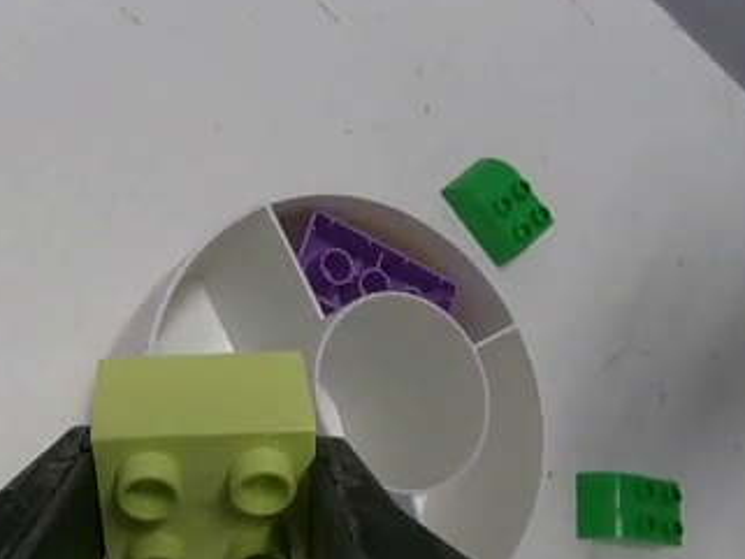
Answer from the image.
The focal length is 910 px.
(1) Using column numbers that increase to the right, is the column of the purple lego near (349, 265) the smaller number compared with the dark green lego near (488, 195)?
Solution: Yes.
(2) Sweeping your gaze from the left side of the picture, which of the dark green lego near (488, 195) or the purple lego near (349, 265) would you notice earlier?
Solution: The purple lego.
